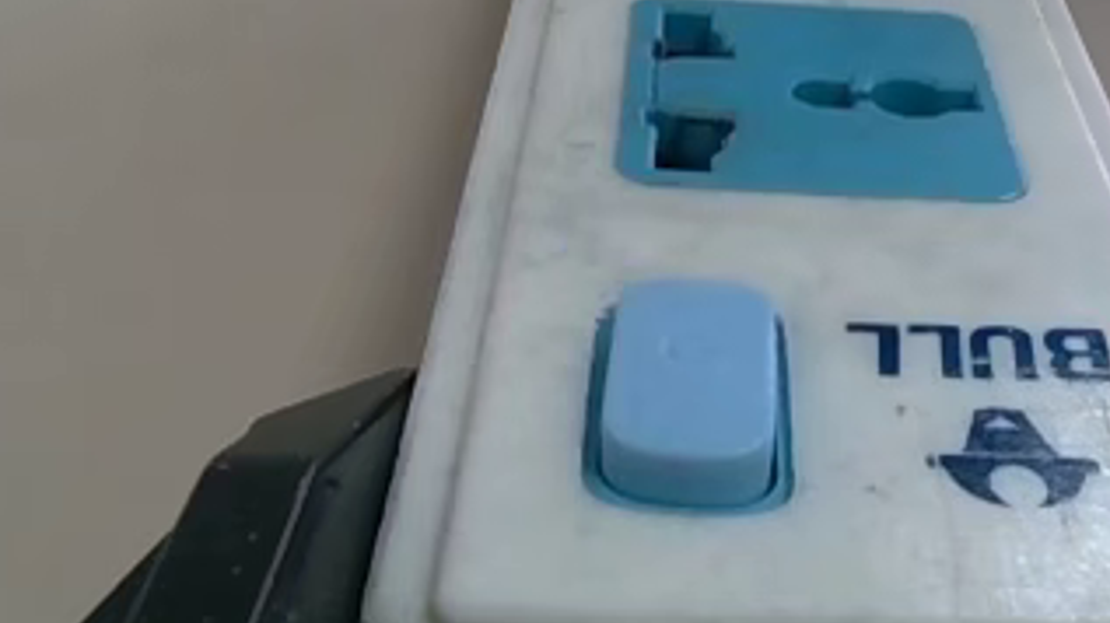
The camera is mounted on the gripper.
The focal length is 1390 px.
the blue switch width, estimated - 0.012 metres.
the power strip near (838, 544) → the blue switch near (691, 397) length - 0.013 metres.
